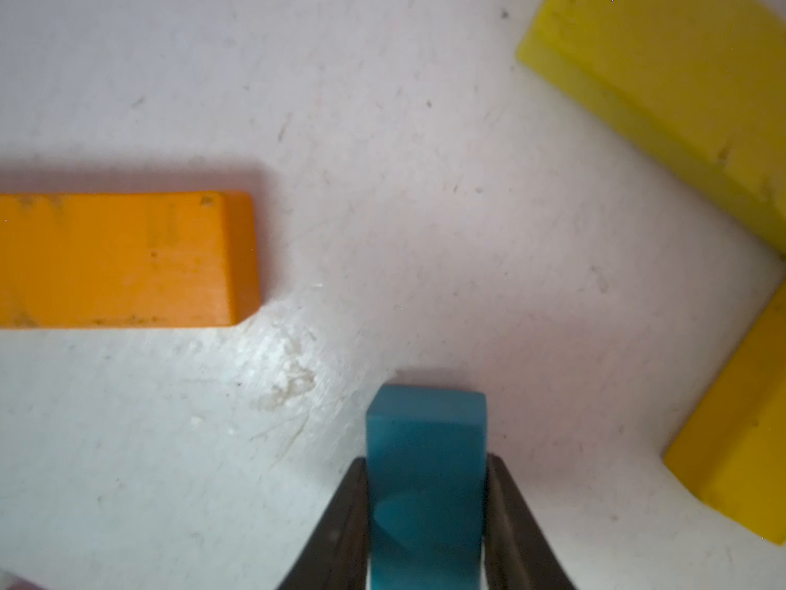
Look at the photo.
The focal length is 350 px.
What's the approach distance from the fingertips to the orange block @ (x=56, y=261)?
0.005 m.
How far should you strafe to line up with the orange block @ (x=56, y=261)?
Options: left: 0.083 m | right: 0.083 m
left: 0.083 m
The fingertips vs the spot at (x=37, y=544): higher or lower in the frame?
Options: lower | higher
higher
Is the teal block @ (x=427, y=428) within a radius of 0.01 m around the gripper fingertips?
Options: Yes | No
No
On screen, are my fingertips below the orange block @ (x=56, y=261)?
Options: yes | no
yes
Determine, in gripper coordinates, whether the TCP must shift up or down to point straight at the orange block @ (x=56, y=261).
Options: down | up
up
